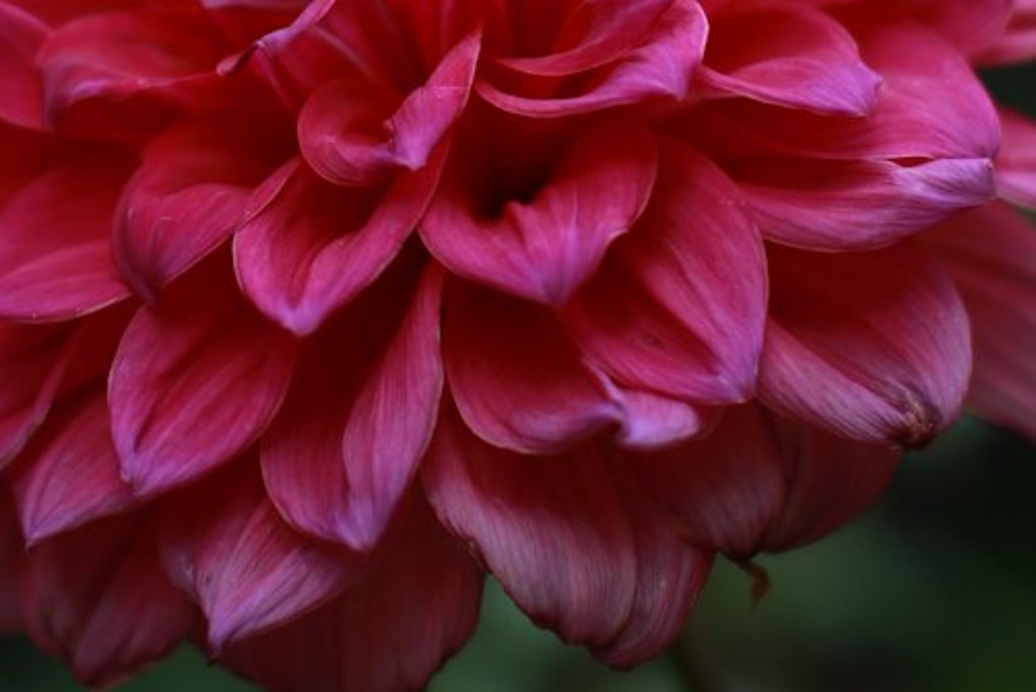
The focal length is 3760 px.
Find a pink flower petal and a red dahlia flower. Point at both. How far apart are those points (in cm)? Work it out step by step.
Pink flower petal: at (362, 416), depth: about 28.6 cm
Red dahlia flower: at (471, 189), depth: about 30.7 cm
Gap across the image: about 1.9 cm
Depth gap = 30.7 - 28.6 = 2.1 cm
Total distance = sqrt(gap across the image^2 + depth gap^2) = sqrt(1.9^2 + 2.1^2) = 2.8 cm
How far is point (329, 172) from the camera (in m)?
0.296
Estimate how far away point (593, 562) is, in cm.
28.2
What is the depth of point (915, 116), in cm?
29.2
